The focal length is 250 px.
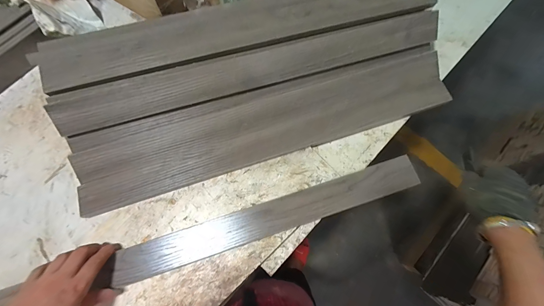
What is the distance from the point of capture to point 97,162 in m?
0.401

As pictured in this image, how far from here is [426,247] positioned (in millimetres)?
1163

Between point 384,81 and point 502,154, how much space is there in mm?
1234

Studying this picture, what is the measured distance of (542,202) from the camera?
828mm

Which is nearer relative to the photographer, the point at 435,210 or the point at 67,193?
the point at 67,193

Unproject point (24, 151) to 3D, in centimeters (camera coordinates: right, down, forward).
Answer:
(-42.9, -0.2, 43.3)

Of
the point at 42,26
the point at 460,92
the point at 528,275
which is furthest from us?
the point at 460,92

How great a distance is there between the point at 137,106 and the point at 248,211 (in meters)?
0.238

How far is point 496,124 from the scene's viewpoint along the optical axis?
4.407 ft

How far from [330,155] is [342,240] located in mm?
972

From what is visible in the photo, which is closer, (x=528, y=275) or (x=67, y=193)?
(x=528, y=275)

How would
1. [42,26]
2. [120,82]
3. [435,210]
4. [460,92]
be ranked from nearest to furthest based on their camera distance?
[120,82]
[42,26]
[435,210]
[460,92]

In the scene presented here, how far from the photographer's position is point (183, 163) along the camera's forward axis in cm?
41.1

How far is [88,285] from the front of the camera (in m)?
0.318

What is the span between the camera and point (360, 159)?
1.479ft

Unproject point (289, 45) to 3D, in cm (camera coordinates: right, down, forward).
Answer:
(2.8, -17.5, 41.0)

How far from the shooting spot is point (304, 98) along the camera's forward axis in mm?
433

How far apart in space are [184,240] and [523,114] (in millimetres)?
1737

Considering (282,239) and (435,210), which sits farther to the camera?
(435,210)

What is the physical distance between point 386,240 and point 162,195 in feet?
3.862

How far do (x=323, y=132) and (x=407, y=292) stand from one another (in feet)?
3.604

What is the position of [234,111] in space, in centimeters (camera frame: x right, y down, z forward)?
(-6.2, -6.9, 42.2)

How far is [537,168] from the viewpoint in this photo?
1016 mm
